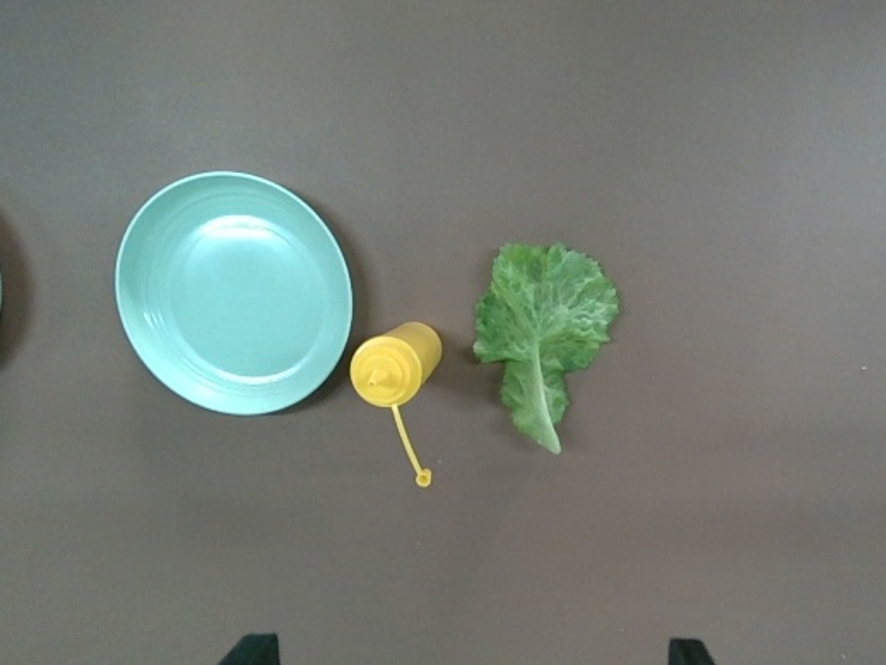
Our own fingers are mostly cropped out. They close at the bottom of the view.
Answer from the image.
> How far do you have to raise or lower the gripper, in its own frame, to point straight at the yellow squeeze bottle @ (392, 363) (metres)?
The up/down move of the end effector in its own frame that lines it up with the yellow squeeze bottle @ (392, 363) is 0.061 m up.
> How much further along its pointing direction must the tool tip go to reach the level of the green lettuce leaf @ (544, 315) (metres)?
0.400 m in the pointing direction.
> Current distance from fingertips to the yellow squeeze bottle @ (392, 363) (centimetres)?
The yellow squeeze bottle @ (392, 363) is 28.8 cm away.
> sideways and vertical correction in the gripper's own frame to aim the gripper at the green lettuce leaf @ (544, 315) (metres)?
The sideways and vertical offset from the gripper's axis to the green lettuce leaf @ (544, 315) is 0.031 m right and 0.095 m up.
